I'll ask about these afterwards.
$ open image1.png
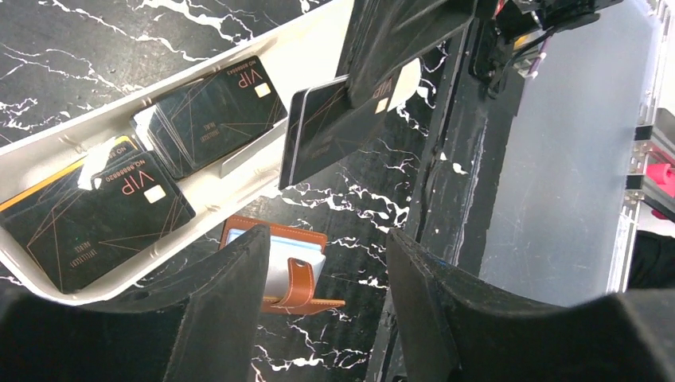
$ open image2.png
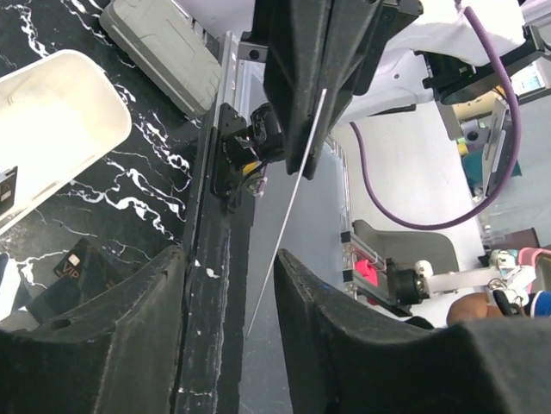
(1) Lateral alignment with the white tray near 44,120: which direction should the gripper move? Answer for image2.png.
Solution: left
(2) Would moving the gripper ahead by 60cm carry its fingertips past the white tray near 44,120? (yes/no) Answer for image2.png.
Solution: Yes
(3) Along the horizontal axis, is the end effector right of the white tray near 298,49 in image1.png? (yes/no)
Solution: Yes
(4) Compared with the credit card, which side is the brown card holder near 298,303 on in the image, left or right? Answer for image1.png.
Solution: right
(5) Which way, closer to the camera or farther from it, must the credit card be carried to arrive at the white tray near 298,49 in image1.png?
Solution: farther
